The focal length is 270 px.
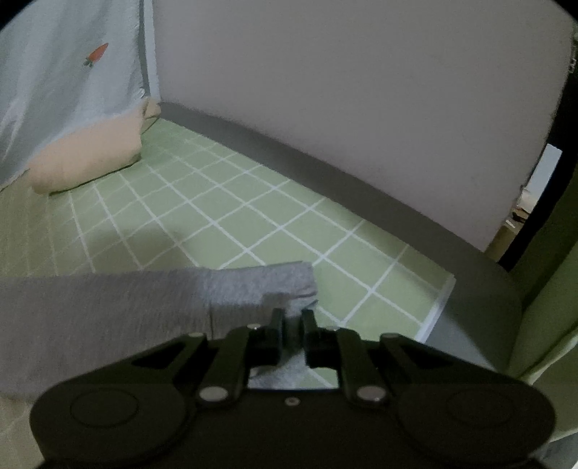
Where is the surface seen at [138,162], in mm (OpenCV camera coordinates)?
(-205, -116, 302)

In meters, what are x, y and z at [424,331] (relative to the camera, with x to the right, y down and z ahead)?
(0.089, 0.055, 0.164)

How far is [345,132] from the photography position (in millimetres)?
271

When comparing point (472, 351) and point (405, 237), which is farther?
point (405, 237)

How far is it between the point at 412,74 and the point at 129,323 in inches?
11.58

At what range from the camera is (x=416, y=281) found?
0.194m

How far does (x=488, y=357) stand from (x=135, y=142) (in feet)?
1.350

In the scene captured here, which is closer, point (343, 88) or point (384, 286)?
point (384, 286)

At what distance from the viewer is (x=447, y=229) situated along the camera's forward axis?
0.799 ft

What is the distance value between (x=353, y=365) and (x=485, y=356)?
15.2 centimetres

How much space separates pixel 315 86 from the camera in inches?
10.25

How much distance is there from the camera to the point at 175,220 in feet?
0.746

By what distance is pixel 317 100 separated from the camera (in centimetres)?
27.0

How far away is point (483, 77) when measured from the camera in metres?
0.145

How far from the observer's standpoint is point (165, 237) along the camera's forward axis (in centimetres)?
21.2

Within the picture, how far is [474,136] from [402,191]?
9.8cm

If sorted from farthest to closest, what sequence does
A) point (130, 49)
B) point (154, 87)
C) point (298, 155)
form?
point (154, 87), point (130, 49), point (298, 155)

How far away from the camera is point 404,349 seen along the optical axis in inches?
3.04

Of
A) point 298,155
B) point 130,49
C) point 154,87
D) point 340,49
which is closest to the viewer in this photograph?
point 340,49

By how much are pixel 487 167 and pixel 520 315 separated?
0.441ft

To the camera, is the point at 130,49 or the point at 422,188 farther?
the point at 130,49

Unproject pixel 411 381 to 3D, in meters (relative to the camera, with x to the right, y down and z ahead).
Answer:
(0.029, 0.033, 0.058)

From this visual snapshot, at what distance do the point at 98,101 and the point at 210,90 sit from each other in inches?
10.98
